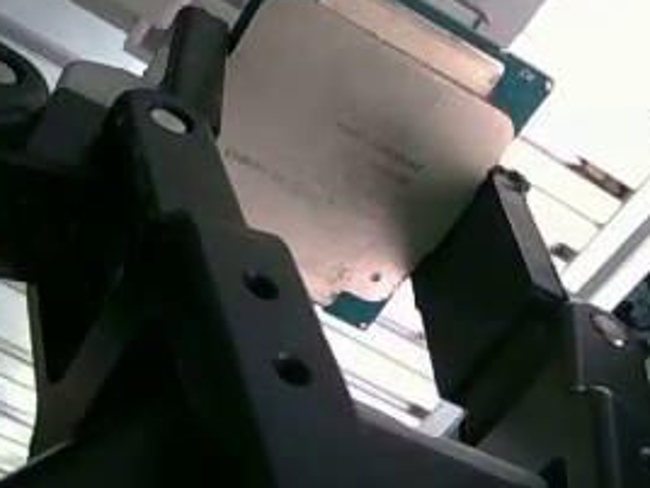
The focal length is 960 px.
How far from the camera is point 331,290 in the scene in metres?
0.15

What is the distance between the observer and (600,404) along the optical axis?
101 mm

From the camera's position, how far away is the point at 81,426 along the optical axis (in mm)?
93

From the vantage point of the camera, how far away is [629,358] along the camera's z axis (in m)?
0.12

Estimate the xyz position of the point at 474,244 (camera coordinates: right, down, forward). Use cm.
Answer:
(2.2, 0.0, 14.2)

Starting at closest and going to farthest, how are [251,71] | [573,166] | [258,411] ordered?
[258,411], [251,71], [573,166]

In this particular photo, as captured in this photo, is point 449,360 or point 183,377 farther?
point 449,360

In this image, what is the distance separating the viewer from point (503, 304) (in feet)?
0.43

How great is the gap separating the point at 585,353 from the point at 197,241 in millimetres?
52

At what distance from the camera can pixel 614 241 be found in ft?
1.53

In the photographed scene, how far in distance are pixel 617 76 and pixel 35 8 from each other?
0.25m

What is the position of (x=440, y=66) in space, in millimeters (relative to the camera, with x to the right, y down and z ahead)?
(16, -25, 137)

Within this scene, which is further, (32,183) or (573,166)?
(573,166)

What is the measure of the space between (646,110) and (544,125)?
0.149 feet

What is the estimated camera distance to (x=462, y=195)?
5.72 inches

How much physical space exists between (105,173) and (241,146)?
3.8 cm

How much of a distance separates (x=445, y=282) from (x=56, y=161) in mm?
66

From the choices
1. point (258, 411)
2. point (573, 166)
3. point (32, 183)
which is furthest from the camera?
point (573, 166)

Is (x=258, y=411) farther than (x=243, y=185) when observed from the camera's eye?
No

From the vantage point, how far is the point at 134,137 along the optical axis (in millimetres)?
101

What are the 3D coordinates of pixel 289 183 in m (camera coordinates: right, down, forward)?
(-0.005, -0.009, 0.143)

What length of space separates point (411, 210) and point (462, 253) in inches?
0.40

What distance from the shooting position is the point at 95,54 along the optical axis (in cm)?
40.6
